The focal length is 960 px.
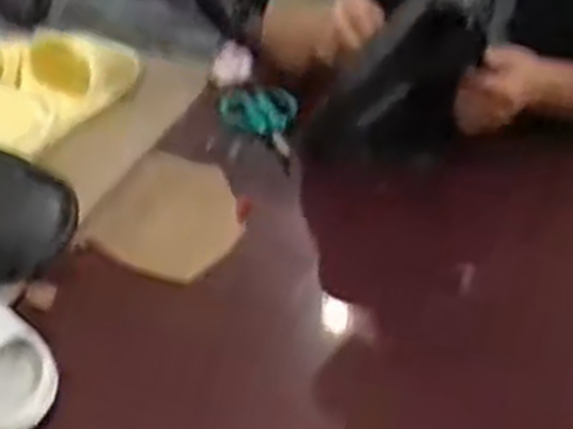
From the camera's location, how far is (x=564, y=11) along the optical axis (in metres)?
1.042

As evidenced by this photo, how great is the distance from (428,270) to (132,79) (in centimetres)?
40.8

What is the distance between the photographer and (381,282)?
45.64 inches

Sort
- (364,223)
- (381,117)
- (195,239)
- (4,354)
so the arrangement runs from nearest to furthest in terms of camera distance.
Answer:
1. (4,354)
2. (195,239)
3. (381,117)
4. (364,223)

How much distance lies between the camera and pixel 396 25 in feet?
2.952

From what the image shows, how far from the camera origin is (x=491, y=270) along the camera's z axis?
1148 millimetres

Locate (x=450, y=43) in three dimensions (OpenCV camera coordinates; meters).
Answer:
(0.153, -0.159, 0.907)

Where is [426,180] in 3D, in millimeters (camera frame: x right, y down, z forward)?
(154, -37, 1062)

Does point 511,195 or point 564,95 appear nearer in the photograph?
point 564,95

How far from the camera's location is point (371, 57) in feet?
2.991

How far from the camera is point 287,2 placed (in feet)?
3.878

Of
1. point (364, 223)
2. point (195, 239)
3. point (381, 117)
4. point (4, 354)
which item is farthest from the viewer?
point (364, 223)

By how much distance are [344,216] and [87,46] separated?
0.355 m

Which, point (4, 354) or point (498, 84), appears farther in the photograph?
point (498, 84)

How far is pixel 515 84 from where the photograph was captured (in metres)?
0.951

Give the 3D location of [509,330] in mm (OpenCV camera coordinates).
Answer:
(265, 138, 1140)

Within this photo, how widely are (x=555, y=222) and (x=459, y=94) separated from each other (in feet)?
0.819

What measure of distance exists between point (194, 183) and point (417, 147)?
0.241 metres

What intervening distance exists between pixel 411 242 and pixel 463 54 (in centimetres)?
27.1

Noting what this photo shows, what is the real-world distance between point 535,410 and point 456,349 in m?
0.128

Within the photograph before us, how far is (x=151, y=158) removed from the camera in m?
1.012

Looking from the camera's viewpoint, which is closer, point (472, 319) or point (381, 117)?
point (381, 117)

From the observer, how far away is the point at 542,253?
114.0cm
